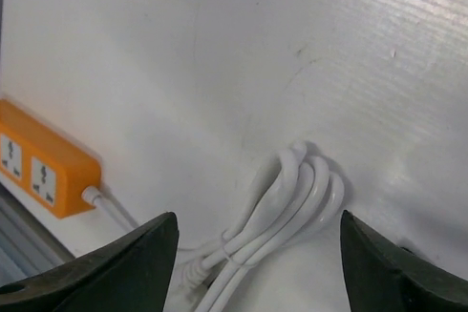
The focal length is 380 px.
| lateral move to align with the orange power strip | Left: 18.3 cm. |
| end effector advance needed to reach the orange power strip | 12.0 cm. |
